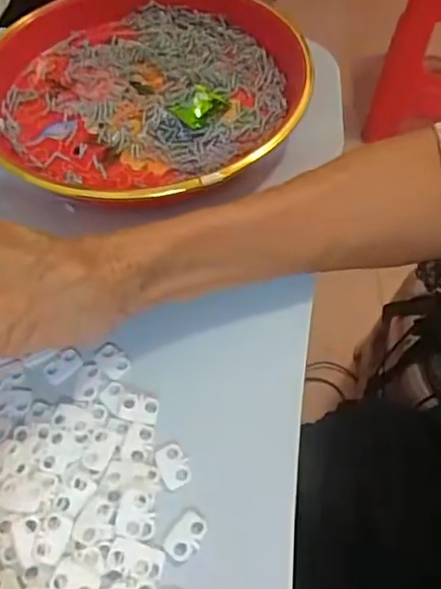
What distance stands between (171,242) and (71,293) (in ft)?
0.17

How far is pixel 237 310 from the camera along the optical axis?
0.31 metres

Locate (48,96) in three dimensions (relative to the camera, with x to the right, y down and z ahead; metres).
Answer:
(-0.122, -0.140, 0.408)

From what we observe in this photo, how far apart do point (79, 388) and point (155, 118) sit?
0.19 metres

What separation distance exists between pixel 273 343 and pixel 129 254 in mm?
89

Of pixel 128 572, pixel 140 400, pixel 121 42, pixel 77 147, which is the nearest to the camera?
pixel 128 572

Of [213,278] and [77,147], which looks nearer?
[213,278]

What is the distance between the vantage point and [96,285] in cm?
24.7

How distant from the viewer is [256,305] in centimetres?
31.4

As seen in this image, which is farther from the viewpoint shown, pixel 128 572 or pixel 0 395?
pixel 0 395

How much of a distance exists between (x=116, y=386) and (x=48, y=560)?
7.8 cm

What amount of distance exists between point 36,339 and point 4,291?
0.078 feet

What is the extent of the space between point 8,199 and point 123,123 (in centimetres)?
9.1

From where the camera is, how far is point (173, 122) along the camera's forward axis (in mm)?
376

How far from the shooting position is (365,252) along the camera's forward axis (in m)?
0.30

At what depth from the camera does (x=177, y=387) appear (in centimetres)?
28.9

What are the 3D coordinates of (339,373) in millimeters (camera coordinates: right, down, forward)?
(214, 141, 1107)

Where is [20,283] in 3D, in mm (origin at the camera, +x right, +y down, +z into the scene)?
(-79, -4, 234)

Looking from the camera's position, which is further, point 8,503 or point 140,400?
point 140,400

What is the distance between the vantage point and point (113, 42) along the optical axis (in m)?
0.44

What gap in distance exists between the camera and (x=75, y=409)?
0.28 m

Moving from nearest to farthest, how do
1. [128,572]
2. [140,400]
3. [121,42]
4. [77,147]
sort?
1. [128,572]
2. [140,400]
3. [77,147]
4. [121,42]

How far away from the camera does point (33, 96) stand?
407 millimetres
